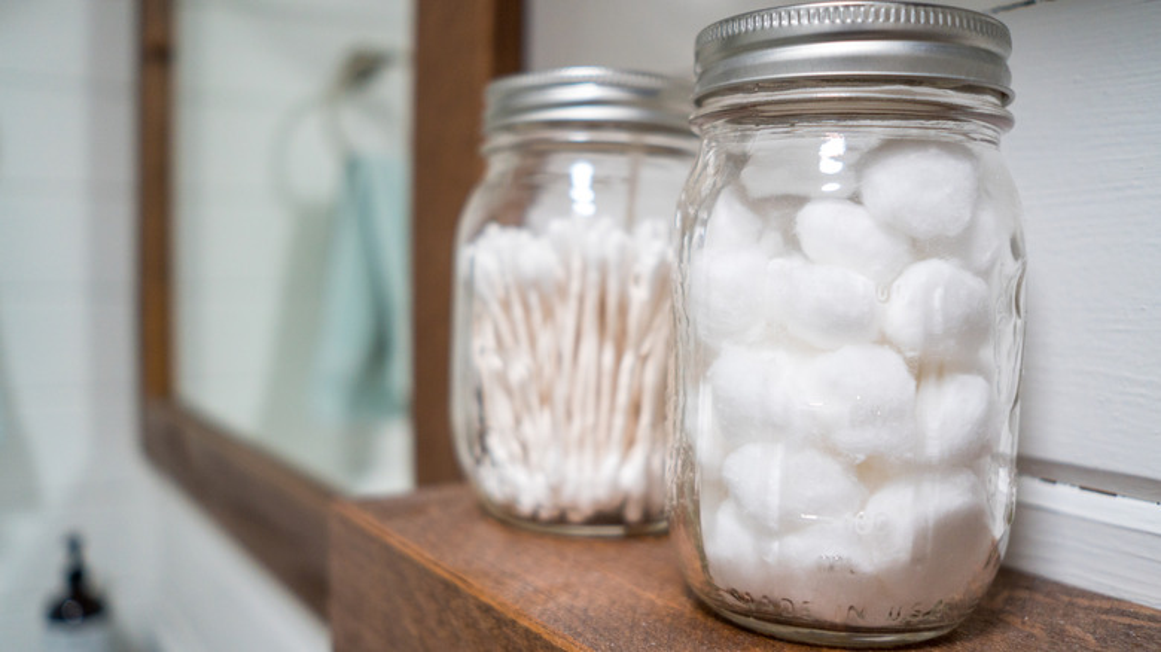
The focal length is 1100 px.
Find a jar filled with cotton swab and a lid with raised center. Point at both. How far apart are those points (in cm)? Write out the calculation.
Jar filled with cotton swab: pixel (569, 299), depth ≈ 32.7 cm
Lid with raised center: pixel (588, 98), depth ≈ 32.9 cm
Difference in the image plane ≈ 6.0 cm
Depth difference = 32.9 − 32.7 = 0.2 cm
Straight-line distance = √(difference in the image plane² + depth difference²) = √(6.0² + 0.2²) = 6.0 cm
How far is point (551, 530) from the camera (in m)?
0.331
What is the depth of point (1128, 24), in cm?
28.3
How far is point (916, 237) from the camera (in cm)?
24.7
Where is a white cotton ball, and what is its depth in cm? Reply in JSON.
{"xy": [789, 486], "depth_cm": 24.8}
